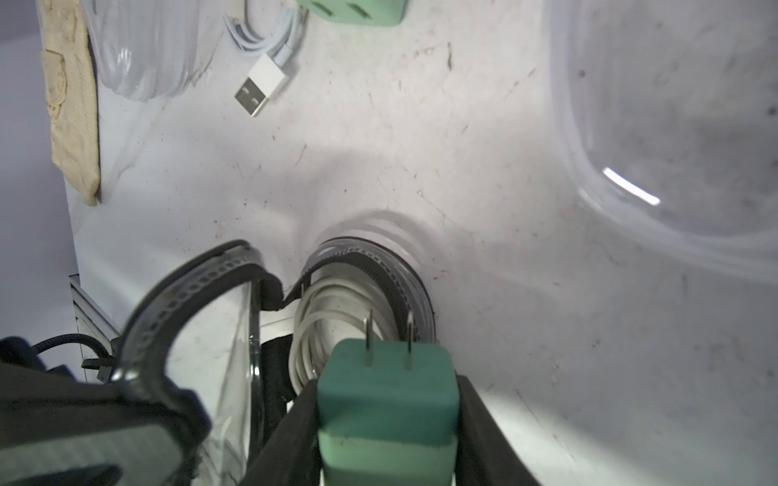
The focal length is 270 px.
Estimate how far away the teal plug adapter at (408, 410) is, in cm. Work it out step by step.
Physical span ≈ 3.8 cm
Edges: (318, 410), (459, 410)
Apparent span = 459 - 318 = 141 px
Depth = focal length × physical span / apparent span = 270 × 3.8 / 141 = 7.3 cm
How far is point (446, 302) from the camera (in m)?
0.11
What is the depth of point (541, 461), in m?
0.10
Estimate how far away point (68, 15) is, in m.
0.27
